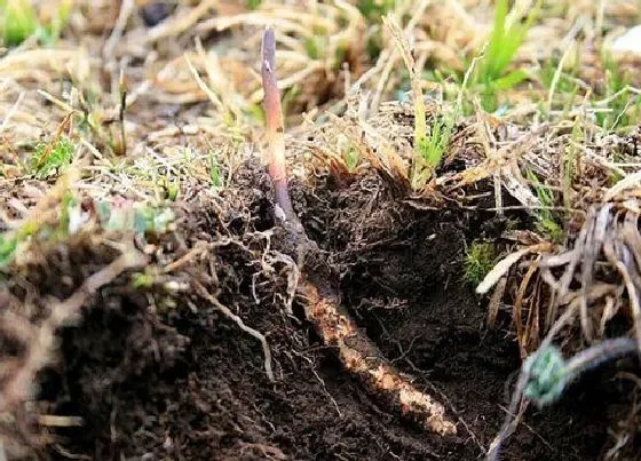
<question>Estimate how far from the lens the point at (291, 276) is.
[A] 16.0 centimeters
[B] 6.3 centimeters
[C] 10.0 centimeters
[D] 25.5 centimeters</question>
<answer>[D] 25.5 centimeters</answer>
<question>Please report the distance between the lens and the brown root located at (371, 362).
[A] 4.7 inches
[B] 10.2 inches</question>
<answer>[B] 10.2 inches</answer>
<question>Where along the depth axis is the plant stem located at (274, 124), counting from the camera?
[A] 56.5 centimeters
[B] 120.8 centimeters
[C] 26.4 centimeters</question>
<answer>[C] 26.4 centimeters</answer>
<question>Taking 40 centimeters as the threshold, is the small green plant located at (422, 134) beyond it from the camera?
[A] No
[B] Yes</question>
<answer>[A] No</answer>
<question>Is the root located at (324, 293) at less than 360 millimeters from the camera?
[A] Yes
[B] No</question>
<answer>[A] Yes</answer>
